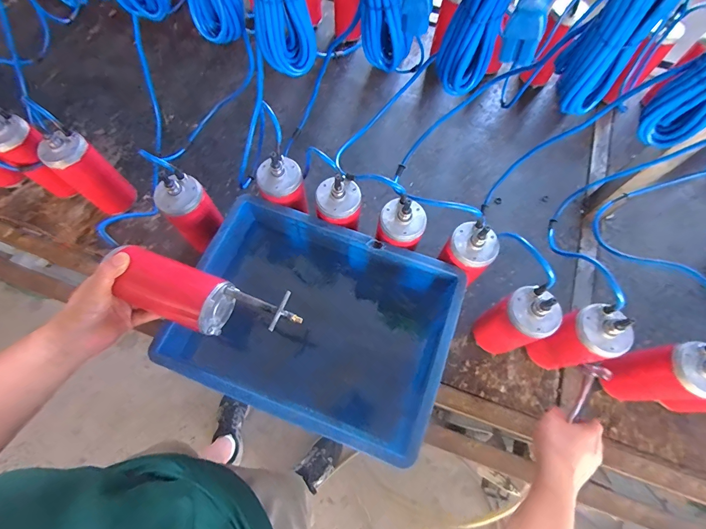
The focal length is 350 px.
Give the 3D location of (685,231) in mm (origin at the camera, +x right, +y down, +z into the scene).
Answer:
(695, -68, 724)

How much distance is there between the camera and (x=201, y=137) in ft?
2.678

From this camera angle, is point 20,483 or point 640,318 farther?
point 640,318

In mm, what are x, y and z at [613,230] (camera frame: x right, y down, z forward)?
(542, -71, 724)

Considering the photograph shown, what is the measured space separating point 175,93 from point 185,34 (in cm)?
21.0

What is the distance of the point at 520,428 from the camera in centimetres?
58.6

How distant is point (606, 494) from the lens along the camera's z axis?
56.6 cm

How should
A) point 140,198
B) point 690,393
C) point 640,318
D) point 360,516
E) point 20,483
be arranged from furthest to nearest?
point 360,516
point 140,198
point 640,318
point 690,393
point 20,483

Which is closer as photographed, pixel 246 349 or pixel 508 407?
pixel 508 407

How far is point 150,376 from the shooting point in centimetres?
132.3

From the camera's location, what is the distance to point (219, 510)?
0.399m

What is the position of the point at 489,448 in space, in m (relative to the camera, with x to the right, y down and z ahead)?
(0.232, 0.311, 0.588)

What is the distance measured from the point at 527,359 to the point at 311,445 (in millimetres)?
911

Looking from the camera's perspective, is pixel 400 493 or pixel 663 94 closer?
pixel 663 94

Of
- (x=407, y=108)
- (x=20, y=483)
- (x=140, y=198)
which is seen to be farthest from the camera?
(x=407, y=108)

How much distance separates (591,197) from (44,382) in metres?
0.976

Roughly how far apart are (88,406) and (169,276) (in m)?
1.146

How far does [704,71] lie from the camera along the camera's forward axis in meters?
0.332

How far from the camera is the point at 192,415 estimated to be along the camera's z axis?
4.176 ft

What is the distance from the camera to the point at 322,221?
1.872ft

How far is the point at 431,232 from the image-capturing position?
72.7 cm

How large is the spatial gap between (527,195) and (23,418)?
0.900 metres

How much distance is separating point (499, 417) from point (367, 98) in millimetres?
746
